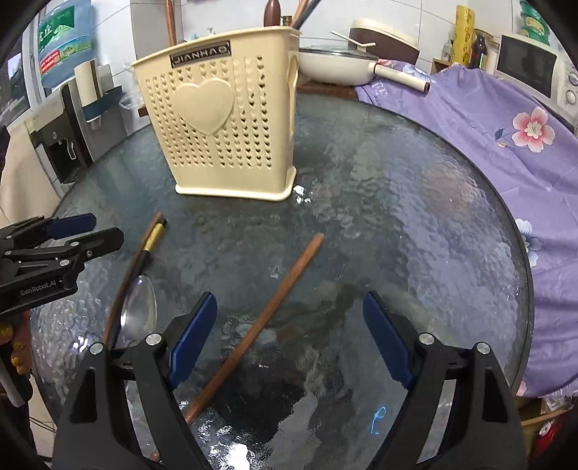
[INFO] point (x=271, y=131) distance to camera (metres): 0.16
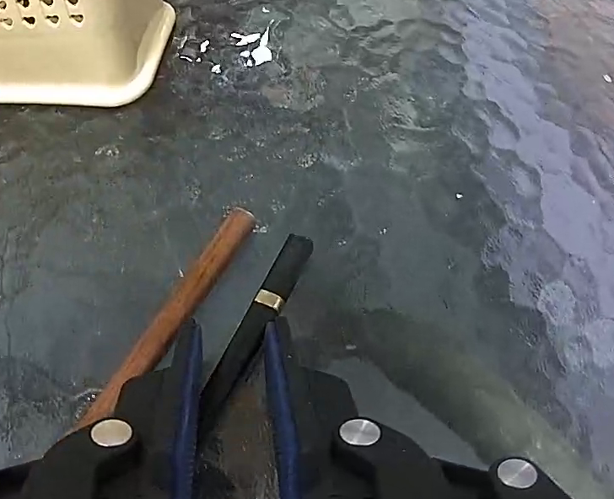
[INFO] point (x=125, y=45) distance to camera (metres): 0.16
